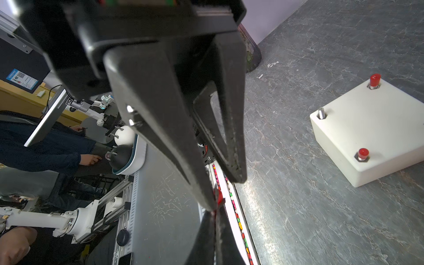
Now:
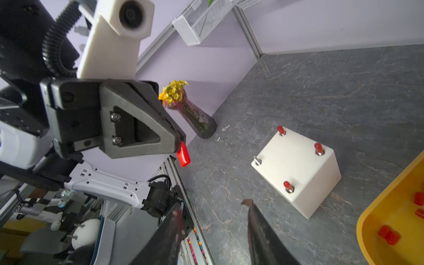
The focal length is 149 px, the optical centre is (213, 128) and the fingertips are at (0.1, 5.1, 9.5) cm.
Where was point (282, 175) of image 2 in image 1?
[355, 139]
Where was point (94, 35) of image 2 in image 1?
out of view
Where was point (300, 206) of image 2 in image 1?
[361, 176]
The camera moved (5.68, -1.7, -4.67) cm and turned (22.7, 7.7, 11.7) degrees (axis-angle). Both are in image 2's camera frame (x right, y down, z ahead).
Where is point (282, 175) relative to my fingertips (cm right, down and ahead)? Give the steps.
Same point in image 1: (355, 139)
Lens distortion: small
With the camera's turn undone = (355, 139) rotated by (-22.7, -7.7, -11.7) degrees = (334, 171)
Parallax in x = 334 - 282 = 52 px
Pixels from centre = 334 - 213 = 121 px
Depth = (focal length · move right - pixels from centre · move ahead) / parallax = (149 · 5.68 - 121 · (-4.67)) / 52 = (846.32 - (-565.07)) / 52 = 1411.39 / 52 = 27.1 cm
Right of the camera ≈ 12.7 cm
Down from the camera ≈ 7.9 cm
Offset = (right, down, depth) - fingertips = (12.7, 7.9, 27.1) - (0.1, 5.1, 9.5) = (12.6, 2.8, 17.6) cm
Between the fingers? no
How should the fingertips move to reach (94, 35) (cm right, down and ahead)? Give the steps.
Same point in image 1: out of view, so can't triangulate
Depth ≈ 10.3 cm
Right of the camera ≈ -8.2 cm
Down from the camera ≈ -6.0 cm
Offset = (right, down, depth) - fingertips = (-8.2, -6.0, 10.3) - (0.1, 5.1, 9.5) = (-8.3, -11.1, 0.8) cm
Between the fingers? no
